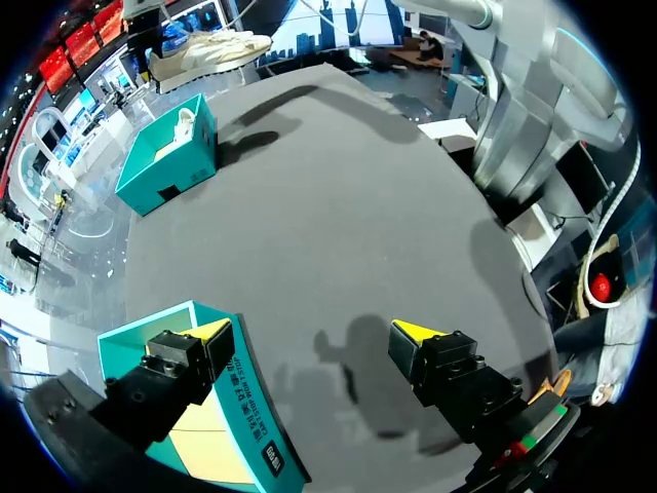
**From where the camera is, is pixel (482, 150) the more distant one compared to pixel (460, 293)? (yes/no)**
yes

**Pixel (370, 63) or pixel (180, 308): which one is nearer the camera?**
Pixel (180, 308) is in front.

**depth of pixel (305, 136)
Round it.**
Approximately 22 in.

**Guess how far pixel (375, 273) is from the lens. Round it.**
It's about 15 in away.

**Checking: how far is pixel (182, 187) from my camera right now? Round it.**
20 in, roughly.

